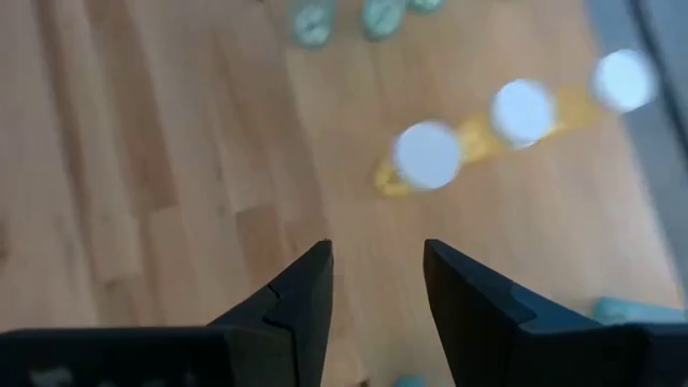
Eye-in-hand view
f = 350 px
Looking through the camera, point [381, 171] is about nineteen centimetres away.
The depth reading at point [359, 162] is nineteen centimetres.
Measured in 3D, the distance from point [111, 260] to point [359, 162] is twenty-six centimetres.
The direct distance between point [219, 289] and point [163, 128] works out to sixteen centimetres.
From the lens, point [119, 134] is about thirty-two centimetres away.
